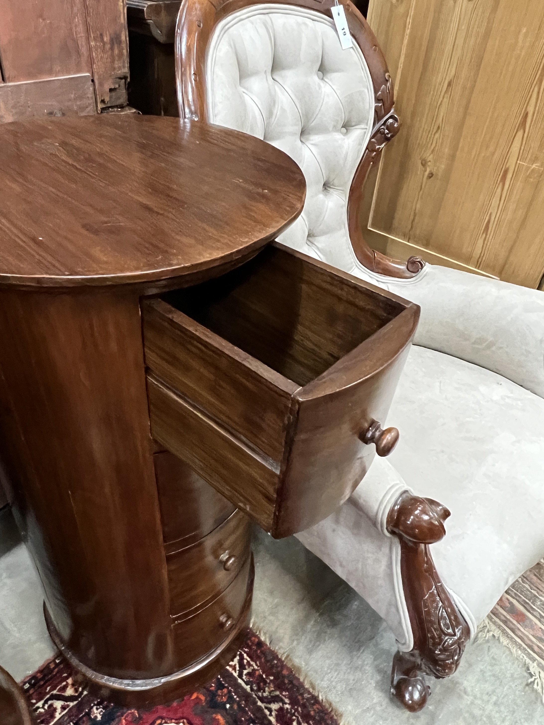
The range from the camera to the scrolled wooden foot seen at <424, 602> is 1.13 m.
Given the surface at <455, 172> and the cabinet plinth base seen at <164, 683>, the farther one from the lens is the surface at <455, 172>.
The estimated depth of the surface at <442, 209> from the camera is 1.68 m.
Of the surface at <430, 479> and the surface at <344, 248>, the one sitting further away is the surface at <344, 248>.
